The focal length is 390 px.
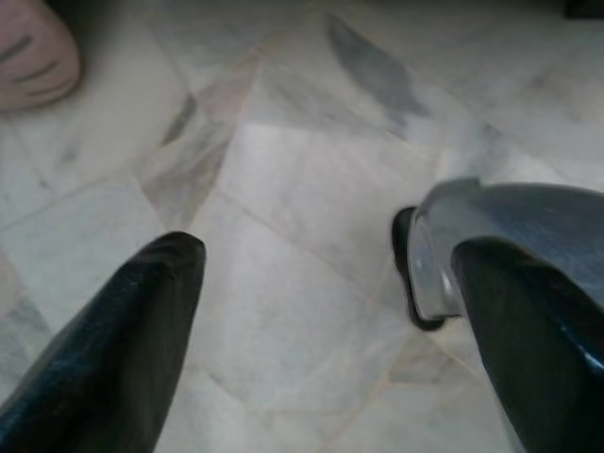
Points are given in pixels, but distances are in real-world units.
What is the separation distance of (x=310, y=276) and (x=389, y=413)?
247 mm

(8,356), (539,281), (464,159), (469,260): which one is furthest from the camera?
(8,356)

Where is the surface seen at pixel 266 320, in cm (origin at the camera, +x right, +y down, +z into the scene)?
(-6.3, 15.7, 62.1)

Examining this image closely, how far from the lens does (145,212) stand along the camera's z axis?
0.655 metres

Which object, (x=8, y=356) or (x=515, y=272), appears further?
(x=8, y=356)

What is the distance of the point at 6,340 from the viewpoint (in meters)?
0.696

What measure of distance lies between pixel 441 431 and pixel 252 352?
31.8cm

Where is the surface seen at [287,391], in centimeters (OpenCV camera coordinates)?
(-2.9, 27.0, 61.5)

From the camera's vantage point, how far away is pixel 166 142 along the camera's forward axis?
651 millimetres

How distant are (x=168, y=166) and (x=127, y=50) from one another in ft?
0.768

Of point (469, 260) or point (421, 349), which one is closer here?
point (469, 260)

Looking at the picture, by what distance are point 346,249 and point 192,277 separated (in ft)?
1.729

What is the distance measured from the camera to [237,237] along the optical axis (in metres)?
0.631

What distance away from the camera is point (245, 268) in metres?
0.627

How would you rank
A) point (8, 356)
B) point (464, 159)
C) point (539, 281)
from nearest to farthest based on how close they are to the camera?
1. point (539, 281)
2. point (464, 159)
3. point (8, 356)

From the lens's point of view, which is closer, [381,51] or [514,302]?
[514,302]

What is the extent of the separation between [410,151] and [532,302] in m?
0.560

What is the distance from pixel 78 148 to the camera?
67.6cm

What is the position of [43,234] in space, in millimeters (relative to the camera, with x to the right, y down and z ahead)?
(-472, 19, 683)

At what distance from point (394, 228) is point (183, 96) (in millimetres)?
417

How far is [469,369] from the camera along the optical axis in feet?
1.902

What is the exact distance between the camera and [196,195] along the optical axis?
0.642 meters

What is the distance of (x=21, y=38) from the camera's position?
1.666 ft
